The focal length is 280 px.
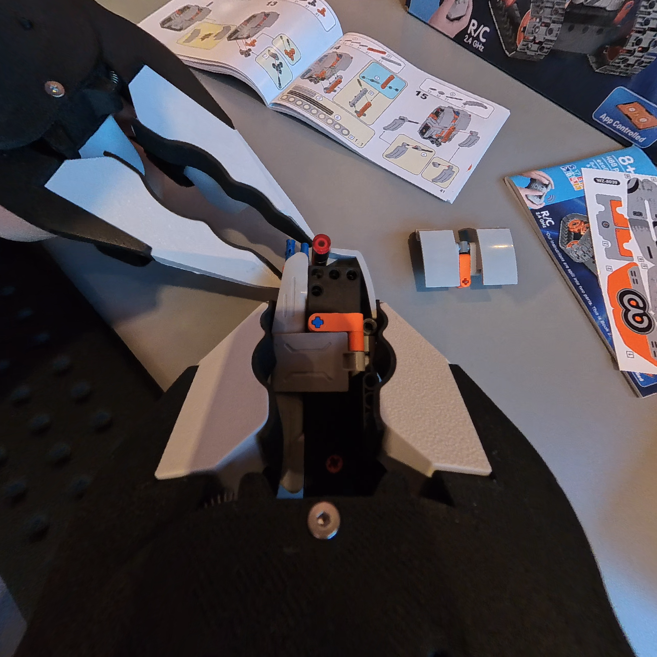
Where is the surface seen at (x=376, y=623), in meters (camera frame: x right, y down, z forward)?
(0.007, 0.042, 0.039)

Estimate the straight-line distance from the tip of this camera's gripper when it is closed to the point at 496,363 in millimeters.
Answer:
124

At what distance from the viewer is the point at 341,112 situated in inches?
9.52

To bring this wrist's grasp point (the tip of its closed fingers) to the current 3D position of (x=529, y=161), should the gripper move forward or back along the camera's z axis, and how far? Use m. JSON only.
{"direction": "forward", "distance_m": 0.085}

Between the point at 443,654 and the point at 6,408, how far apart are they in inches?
8.75

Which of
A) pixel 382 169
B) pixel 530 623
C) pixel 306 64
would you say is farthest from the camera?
pixel 306 64

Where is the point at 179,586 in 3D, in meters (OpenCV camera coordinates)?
(-0.023, 0.040, 0.043)

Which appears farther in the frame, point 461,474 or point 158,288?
point 158,288

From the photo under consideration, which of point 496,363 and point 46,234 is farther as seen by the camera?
point 496,363

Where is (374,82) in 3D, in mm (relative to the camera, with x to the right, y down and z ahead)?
(43, -228, 256)

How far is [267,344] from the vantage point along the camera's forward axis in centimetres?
10.8

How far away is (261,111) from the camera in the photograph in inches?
9.87

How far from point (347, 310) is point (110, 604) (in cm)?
10.3

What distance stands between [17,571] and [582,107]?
500 millimetres

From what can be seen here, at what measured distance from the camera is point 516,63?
259mm

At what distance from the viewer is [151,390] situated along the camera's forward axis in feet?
0.538

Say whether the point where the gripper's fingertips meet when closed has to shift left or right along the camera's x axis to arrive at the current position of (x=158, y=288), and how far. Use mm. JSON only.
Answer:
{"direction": "left", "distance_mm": 119}

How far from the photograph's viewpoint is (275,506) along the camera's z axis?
5.2 centimetres

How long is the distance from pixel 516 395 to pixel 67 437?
0.863ft

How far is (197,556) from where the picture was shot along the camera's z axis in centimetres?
4.6

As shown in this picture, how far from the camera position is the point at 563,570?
0.155 feet

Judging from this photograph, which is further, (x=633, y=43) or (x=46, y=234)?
(x=633, y=43)

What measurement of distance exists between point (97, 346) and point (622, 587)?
32.5 centimetres

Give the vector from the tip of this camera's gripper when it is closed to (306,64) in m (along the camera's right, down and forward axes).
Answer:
(-0.020, -0.240, 0.111)

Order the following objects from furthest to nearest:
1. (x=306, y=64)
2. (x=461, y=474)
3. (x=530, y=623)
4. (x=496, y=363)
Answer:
1. (x=306, y=64)
2. (x=496, y=363)
3. (x=461, y=474)
4. (x=530, y=623)

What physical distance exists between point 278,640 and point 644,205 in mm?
348

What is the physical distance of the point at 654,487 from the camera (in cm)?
16.3
